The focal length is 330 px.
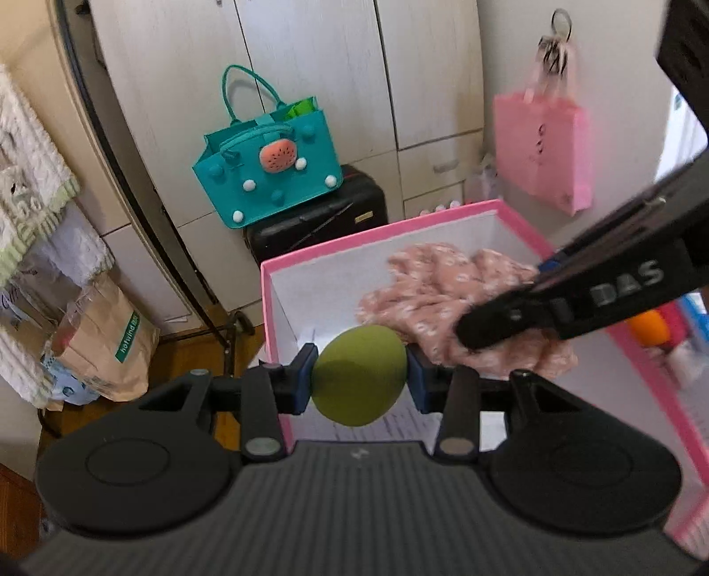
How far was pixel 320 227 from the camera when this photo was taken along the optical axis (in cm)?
77.0

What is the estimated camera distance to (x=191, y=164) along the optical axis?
2.512ft

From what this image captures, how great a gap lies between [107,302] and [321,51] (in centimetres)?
95.6

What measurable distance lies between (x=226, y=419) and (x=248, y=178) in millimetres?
747

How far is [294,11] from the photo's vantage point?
0.61 metres

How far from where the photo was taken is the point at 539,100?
67.5 cm

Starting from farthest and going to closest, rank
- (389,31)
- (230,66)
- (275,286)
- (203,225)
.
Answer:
(203,225) → (389,31) → (230,66) → (275,286)

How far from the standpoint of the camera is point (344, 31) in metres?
0.69

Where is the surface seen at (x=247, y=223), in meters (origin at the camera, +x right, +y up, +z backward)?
(-0.262, 0.117, -0.743)

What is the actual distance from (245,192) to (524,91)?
0.80 meters

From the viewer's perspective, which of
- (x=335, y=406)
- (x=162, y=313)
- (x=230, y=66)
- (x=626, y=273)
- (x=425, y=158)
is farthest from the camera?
(x=162, y=313)

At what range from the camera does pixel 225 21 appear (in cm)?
57.2

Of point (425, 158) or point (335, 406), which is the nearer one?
point (335, 406)

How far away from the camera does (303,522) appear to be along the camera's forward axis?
3.9 centimetres

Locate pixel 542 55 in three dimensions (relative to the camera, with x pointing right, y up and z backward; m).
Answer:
(0.448, 0.533, -0.583)

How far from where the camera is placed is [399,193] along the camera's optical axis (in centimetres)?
107.5

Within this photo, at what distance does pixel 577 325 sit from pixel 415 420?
0.621 feet

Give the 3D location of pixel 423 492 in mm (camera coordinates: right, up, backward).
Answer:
(11, -36, -45)

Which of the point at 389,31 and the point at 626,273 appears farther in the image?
the point at 389,31

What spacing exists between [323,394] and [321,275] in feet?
0.46

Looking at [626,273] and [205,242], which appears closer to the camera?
[626,273]

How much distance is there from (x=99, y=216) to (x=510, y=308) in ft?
3.79

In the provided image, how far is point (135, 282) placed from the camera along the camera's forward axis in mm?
1010
